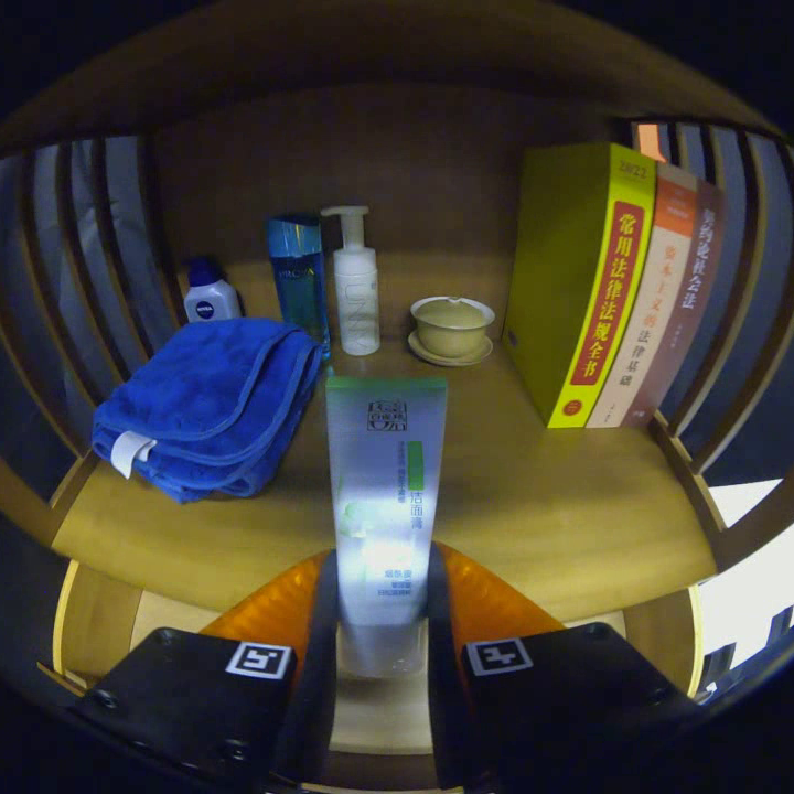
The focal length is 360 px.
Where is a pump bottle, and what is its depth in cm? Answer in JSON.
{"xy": [354, 281], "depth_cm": 34.3}
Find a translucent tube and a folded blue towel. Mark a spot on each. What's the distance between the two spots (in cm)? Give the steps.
Translucent tube: at (384, 497), depth: about 11.3 cm
Folded blue towel: at (210, 401), depth: about 23.8 cm
Gap in the image plane: about 13.2 cm
Depth gap = 23.8 - 11.3 = 12.5 cm
Straight-line distance = sqrt(gap in the image plane^2 + depth gap^2) = sqrt(13.2^2 + 12.5^2) = 18.2 cm
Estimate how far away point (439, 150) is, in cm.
26.4
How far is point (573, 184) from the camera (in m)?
0.188
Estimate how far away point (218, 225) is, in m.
0.329
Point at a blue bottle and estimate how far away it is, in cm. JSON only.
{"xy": [298, 270], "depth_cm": 31.9}
